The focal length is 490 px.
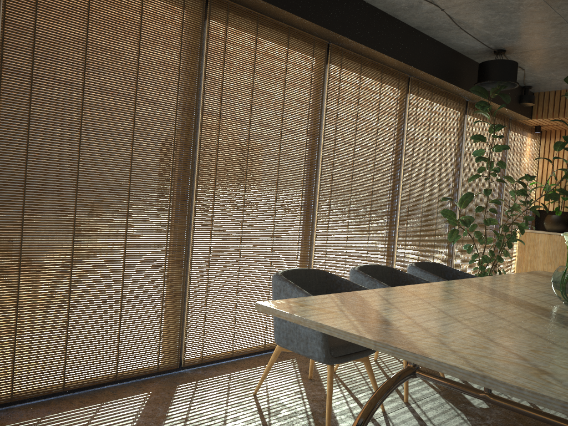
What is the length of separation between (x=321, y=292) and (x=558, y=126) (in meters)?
6.52

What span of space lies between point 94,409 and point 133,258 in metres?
1.05

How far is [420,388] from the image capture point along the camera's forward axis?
4071 mm

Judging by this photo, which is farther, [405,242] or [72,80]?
[405,242]

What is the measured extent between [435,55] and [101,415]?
5.10 metres

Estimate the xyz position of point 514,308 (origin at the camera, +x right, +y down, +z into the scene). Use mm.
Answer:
(1364, 566, 2911)

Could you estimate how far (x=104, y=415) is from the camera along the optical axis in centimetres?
315

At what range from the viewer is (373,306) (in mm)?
2656

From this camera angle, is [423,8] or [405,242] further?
[405,242]

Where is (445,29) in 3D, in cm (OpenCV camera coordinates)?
(180, -204, 548)

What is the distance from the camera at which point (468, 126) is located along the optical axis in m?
7.02

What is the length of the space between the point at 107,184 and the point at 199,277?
1.09 m

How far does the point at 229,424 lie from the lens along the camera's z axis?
316 cm

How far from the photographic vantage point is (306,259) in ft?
16.2

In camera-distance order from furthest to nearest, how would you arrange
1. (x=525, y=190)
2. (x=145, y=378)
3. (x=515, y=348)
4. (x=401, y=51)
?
(x=525, y=190) → (x=401, y=51) → (x=145, y=378) → (x=515, y=348)

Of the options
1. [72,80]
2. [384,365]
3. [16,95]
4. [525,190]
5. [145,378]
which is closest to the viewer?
[16,95]

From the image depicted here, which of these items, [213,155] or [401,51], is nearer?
[213,155]

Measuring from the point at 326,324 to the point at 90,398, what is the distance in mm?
2089

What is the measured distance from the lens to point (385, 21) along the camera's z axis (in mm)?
5141

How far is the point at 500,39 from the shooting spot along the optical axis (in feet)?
18.5

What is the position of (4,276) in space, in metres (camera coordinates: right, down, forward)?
(-1.75, 0.40, 3.08)

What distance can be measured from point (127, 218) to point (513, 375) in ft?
9.10

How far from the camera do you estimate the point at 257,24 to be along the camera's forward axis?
14.1 ft
